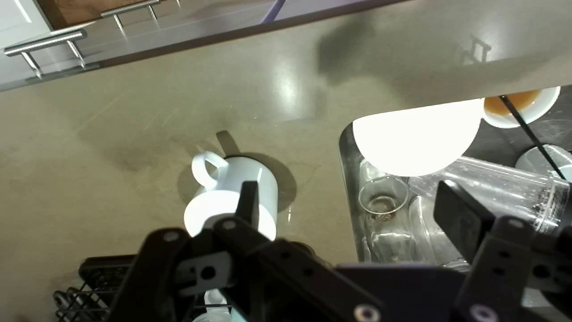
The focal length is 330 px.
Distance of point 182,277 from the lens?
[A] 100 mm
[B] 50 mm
A
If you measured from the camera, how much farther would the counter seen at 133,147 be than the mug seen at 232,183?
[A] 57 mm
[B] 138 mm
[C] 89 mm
A
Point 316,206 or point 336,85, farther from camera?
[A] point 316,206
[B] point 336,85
A
